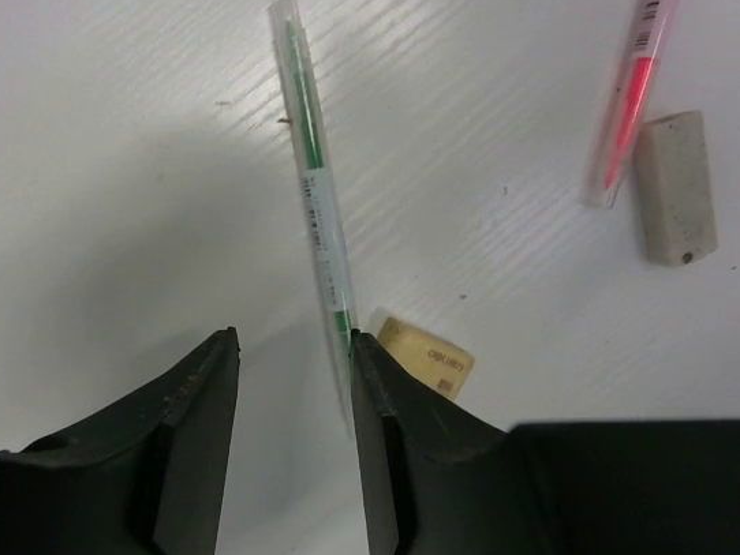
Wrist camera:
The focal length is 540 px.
In the camera image, if the gripper moves a little to the right, is it moving away from or toward the small yellow block at pixel (428, 357)?
A. toward
B. away from
Answer: A.
If the wrist rolled 180 degrees so the camera is upside down, would the small yellow block at pixel (428, 357) show up to the left or right of the grey eraser?
A. left
B. right
Answer: B.
If the photo is cropped starting at the upper edge, would the grey eraser be removed before the small yellow block at pixel (428, 357)?
A. yes
B. no
Answer: A.
If you stood in front of the camera looking at it, would the grey eraser be on your right?
A. yes
B. no
Answer: B.
